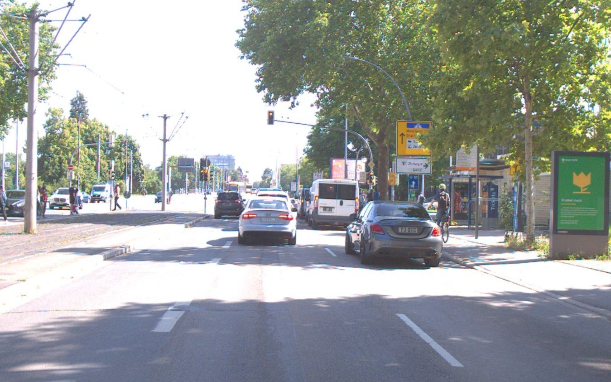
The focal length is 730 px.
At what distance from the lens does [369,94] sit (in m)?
38.7

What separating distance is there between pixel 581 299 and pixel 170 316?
261 inches

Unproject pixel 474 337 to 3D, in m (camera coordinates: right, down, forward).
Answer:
(1.90, 1.58, 8.28)

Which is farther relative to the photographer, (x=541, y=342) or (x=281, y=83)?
(x=281, y=83)

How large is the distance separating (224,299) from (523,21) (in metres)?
12.1

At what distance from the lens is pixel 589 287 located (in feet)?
42.6

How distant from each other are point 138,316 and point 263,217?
12711 mm

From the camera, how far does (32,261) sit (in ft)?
48.7

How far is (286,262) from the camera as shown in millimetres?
16490

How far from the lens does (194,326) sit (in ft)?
27.3

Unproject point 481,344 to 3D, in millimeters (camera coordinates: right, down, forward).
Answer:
(1907, 1583, 7992)

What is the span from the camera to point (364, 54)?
141 ft

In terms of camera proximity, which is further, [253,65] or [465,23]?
[253,65]

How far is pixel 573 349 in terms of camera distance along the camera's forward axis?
7773mm

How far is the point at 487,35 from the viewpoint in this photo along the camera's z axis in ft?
60.3

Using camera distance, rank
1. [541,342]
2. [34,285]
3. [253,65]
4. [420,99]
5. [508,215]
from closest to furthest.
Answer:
[541,342], [34,285], [508,215], [420,99], [253,65]

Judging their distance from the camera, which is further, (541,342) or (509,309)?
(509,309)

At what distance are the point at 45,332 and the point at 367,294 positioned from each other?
519 cm

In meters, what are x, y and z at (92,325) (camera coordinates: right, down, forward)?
(-2.46, 1.49, 8.41)

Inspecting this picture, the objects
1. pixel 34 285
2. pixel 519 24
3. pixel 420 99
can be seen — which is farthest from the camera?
pixel 420 99

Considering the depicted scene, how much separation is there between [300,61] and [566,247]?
75.9ft

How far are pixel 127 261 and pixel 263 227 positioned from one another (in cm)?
582

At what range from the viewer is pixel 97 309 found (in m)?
9.66
